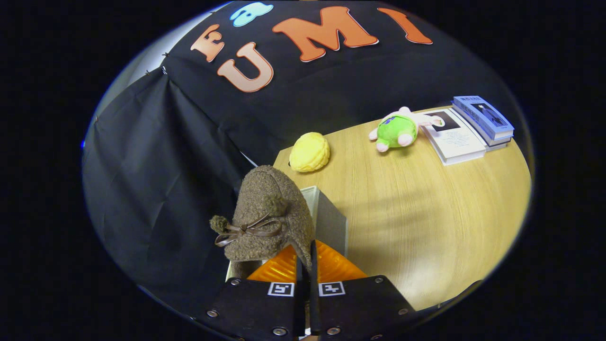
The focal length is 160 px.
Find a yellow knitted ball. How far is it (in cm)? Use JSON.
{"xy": [310, 153], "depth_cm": 51.9}
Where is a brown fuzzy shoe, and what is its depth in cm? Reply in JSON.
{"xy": [272, 224], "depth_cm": 12.3}
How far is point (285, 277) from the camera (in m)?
0.08
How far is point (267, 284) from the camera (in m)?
0.06
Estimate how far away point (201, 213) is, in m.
0.70
